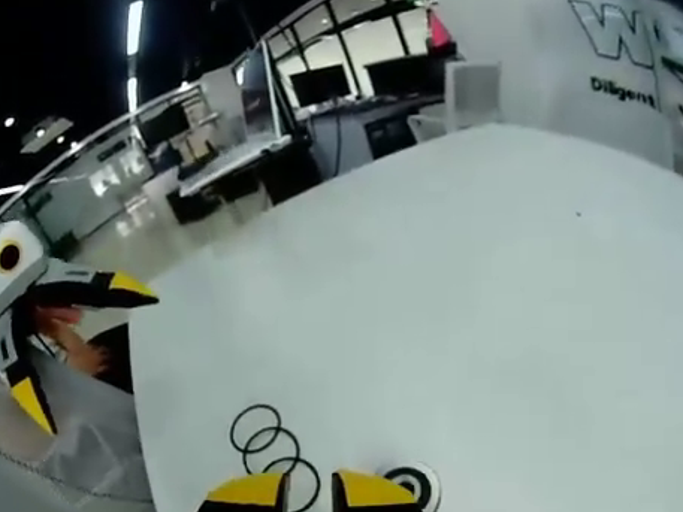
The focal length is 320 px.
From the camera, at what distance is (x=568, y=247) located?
306mm

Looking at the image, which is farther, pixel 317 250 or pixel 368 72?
pixel 368 72

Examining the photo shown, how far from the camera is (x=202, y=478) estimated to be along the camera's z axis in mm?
174

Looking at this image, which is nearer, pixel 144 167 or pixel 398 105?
pixel 398 105

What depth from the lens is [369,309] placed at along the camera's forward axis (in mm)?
296

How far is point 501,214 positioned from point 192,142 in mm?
5341

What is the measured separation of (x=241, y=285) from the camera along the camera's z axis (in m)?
0.396

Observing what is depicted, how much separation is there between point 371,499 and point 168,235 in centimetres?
407.9

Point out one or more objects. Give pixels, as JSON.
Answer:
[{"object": "wheels", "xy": [410, 485]}, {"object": "rings", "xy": [277, 451]}]

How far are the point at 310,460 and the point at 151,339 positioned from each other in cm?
28.6

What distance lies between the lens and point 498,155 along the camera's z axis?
62.2cm

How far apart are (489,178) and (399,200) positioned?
18.1 cm

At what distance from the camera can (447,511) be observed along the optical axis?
12.9cm

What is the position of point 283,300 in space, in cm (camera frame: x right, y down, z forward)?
(-6.5, 4.9, 34.4)

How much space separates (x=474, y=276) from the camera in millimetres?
301

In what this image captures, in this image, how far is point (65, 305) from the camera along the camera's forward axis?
0.696 feet

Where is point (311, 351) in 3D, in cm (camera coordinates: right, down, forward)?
(-2.6, 8.4, 26.7)

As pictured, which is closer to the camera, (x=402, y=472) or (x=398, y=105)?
(x=402, y=472)
